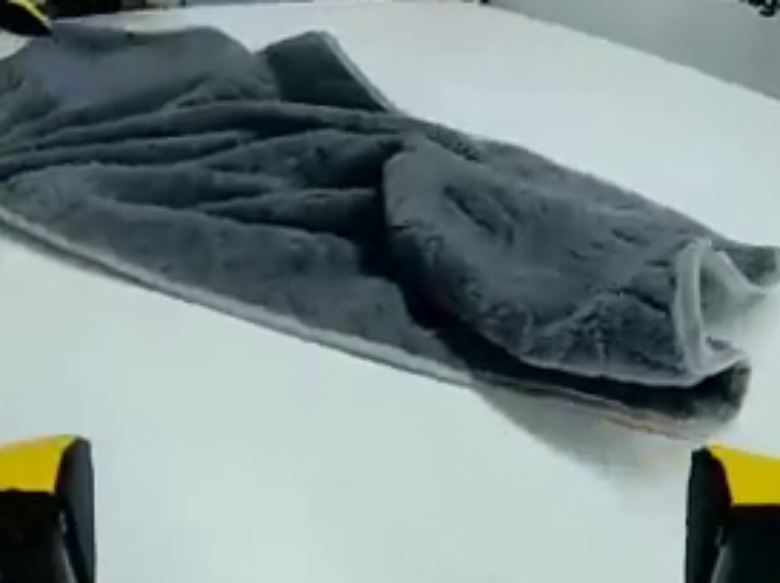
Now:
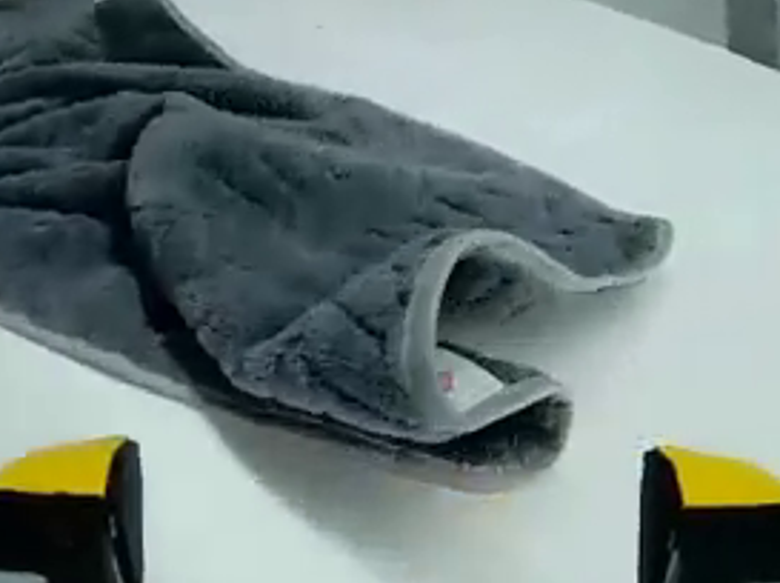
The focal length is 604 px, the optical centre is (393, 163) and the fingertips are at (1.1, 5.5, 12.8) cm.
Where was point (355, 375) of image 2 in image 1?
[646, 338]
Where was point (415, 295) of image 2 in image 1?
[680, 280]
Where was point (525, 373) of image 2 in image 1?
[723, 345]
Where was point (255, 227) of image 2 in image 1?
[489, 247]
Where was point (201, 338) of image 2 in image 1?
[482, 329]
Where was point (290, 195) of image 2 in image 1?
[510, 223]
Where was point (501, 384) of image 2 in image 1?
[711, 352]
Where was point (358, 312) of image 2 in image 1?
[643, 294]
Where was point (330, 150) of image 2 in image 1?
[531, 187]
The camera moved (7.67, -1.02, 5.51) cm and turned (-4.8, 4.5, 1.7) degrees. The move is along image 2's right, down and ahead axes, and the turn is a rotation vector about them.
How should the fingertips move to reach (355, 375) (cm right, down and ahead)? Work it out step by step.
In image 1: (646, 338)
Lens distortion: too large to triangulate
Estimated depth ≈ 13.4 cm
Right of the camera ≈ -0.9 cm
Down from the camera ≈ 4.9 cm
Offset = (right, down, depth) - fingertips = (-0.9, 4.9, 13.4) - (1.1, 5.5, 12.8) = (-2.0, -0.6, 0.6) cm
Between the fingers? maybe
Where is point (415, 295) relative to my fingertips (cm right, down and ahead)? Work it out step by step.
In image 1: (680, 280)
Lens distortion: too large to triangulate
Estimated depth ≈ 13.6 cm
Right of the camera = (x - centre x) * depth / focal length = (415 - 393) * 13.6 / 604 = 0.5 cm
Down from the camera = (y - centre y) * depth / focal length = (295 - 163) * 13.6 / 604 = 3.0 cm
Offset = (right, down, depth) - fingertips = (0.5, 3.0, 13.6) - (1.1, 5.5, 12.8) = (-0.6, -2.5, 0.8) cm
Between the fingers? no
